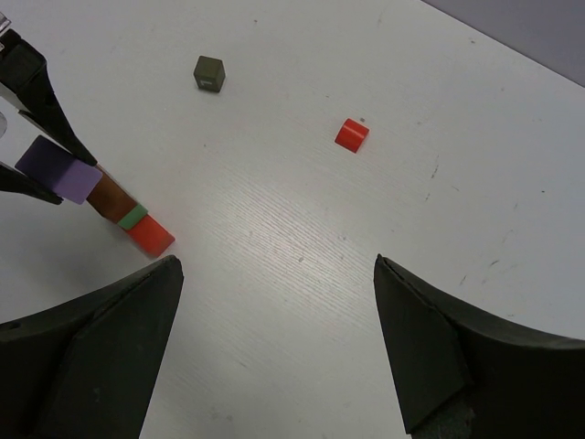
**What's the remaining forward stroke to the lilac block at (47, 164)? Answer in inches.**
Roughly 4.4in ahead of the tips.

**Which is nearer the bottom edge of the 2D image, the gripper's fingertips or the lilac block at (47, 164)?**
The gripper's fingertips are nearer the bottom of the 2D image than the lilac block at (47, 164).

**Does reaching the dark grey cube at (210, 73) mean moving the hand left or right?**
I'm going with left.

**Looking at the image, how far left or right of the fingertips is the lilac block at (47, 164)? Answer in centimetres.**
Roughly 16.9cm left for the lilac block at (47, 164).

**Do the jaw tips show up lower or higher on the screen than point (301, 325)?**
In the image, the jaw tips appear higher than point (301, 325).

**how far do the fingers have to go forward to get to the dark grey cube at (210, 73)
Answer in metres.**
That'd be 0.339m.

